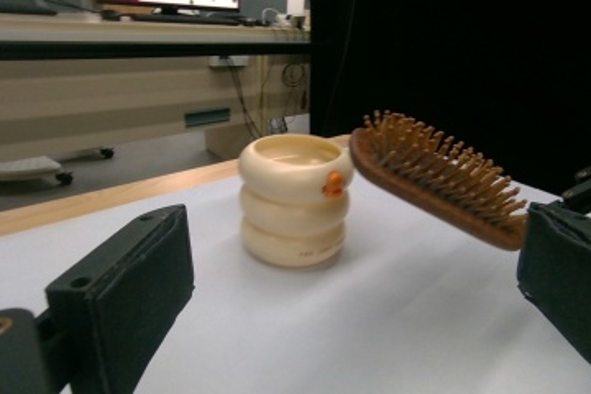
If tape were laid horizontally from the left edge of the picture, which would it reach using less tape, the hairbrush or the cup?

the cup

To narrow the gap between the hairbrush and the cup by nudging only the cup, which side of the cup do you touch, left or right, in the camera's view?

left

